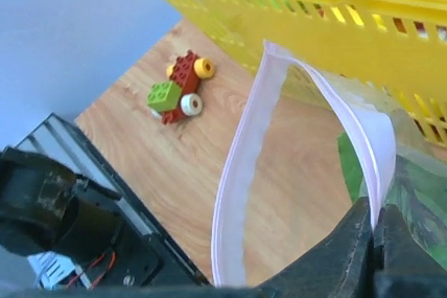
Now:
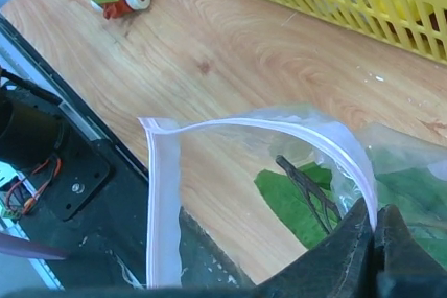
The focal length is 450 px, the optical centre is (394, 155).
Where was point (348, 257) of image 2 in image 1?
on the gripper
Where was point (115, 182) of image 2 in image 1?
[162, 273]
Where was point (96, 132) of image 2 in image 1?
[148, 227]
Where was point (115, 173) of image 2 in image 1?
[163, 265]
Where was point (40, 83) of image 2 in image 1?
[102, 182]
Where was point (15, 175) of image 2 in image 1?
[73, 269]
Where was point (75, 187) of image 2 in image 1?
[126, 280]
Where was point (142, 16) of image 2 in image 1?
[194, 120]
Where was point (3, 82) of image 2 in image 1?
[71, 183]
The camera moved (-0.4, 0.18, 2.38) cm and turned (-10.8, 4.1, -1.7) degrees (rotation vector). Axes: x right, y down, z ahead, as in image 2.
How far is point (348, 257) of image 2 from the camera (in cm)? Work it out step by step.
In image 1: it moves with the camera, so can't triangulate
Depth by eye ≈ 9.6 cm
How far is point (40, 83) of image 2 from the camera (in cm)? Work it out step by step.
In image 1: (102, 182)
Lens distortion: too large to triangulate
Depth by eye ≈ 52.5 cm
